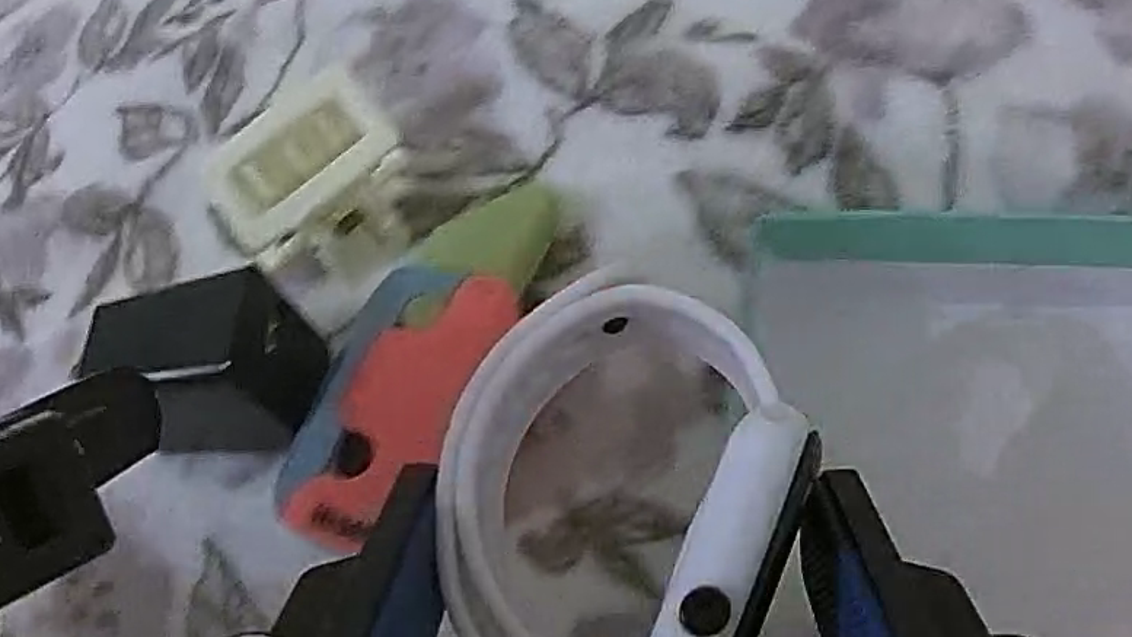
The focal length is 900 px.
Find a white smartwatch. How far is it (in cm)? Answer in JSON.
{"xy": [745, 522], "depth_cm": 11.1}
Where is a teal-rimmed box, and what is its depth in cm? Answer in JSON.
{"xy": [809, 232], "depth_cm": 18.8}
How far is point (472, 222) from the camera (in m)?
0.22
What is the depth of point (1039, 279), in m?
0.19
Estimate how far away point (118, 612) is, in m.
0.19
